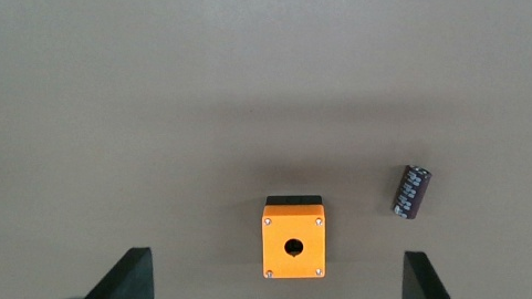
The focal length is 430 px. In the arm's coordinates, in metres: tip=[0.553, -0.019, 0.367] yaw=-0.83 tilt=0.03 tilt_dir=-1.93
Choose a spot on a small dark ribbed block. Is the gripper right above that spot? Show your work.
Small dark ribbed block: pixel (413, 191)
Where the gripper would land: (294, 112)
Error right in the picture: about 0.142 m
Error up in the picture: about -0.094 m
Picture right, in the arm's axes = (cos(yaw), sin(yaw)) = (cos(-0.83), sin(-0.83)) = (0.675, -0.738)
Picture up, in the arm's axes = (-sin(yaw), cos(yaw)) = (0.738, 0.675)
Move = error right * picture right + error up * picture up = 0.142 * (0.675, -0.738) + (-0.094) * (0.738, 0.675) = (0.026, -0.168) m
Goal = tip + move = (0.553, -0.019) + (0.026, -0.168) = (0.579, -0.187) m
Distance to move = sqrt(0.026^2 + (-0.168)^2) = 0.170 m
Lined up (within 0.02 m)? 0.170 >= 0.02, so no
